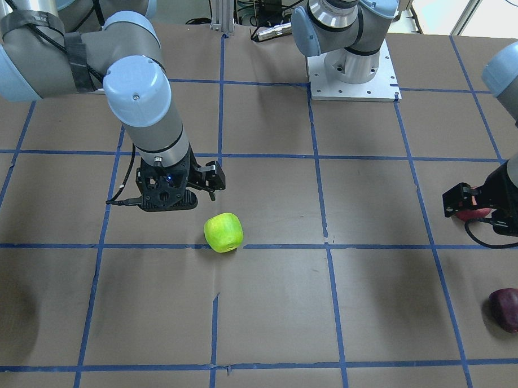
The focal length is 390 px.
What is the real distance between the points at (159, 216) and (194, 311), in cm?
22.9
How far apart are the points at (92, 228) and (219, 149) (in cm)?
34.7
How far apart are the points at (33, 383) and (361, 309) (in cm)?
63.2
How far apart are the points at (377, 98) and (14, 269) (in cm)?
97.0
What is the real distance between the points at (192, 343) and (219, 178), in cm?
32.7
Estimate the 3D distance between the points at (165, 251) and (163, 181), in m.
0.298
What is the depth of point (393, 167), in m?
0.980
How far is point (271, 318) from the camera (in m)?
0.783
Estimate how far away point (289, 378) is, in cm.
72.8
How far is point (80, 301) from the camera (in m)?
0.782
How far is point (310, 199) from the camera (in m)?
0.921
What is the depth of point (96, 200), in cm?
89.7
